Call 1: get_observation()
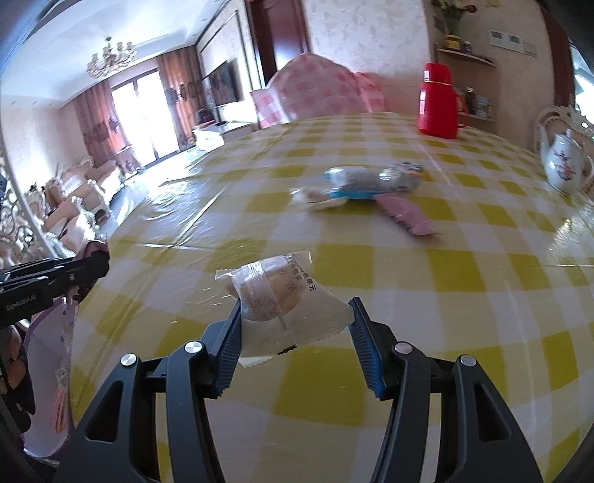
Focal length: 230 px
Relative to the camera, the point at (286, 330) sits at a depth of 4 inches.
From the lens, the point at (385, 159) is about 16 inches away.
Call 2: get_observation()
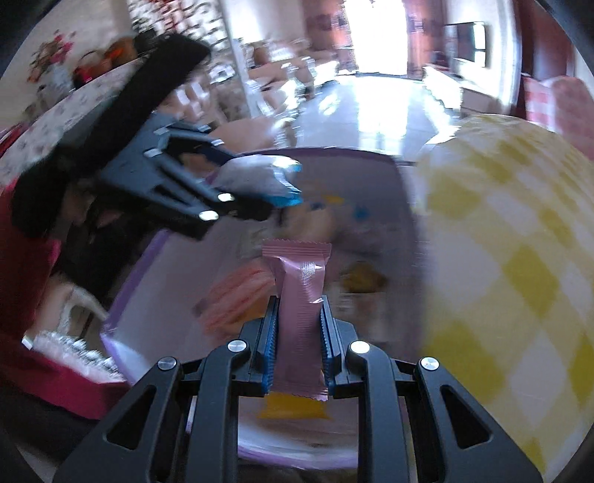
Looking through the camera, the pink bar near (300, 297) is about 4 inches away.
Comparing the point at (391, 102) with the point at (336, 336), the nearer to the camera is the point at (336, 336).
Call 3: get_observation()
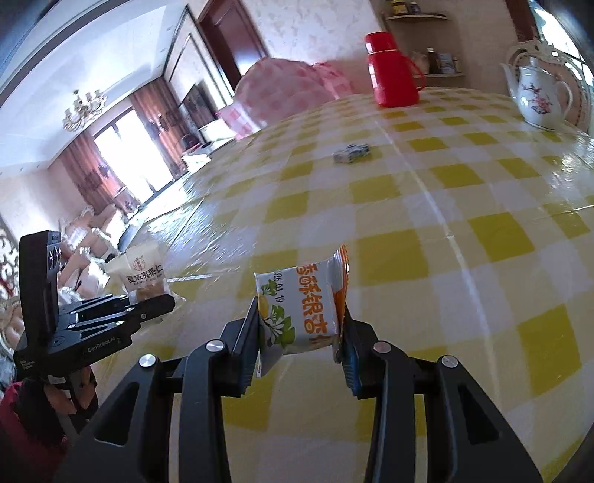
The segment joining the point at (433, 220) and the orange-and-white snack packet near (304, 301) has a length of 6 inches.
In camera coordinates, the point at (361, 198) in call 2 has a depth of 12 inches.
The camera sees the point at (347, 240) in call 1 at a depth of 9 inches.
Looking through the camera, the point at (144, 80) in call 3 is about 112 inches away.
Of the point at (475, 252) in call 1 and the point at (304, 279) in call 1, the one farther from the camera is the point at (475, 252) in call 1.
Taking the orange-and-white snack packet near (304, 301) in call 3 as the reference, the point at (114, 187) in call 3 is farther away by 141 inches.
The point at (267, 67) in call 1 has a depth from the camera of 77 inches.
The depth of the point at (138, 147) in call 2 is 4 inches.
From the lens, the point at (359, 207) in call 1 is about 11 inches away.
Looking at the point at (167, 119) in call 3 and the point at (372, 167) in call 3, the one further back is the point at (167, 119) in call 3.
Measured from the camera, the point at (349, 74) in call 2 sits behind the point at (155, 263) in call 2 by 141 inches.
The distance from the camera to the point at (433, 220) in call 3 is 7 inches.
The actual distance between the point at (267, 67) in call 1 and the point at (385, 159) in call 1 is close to 97 inches.
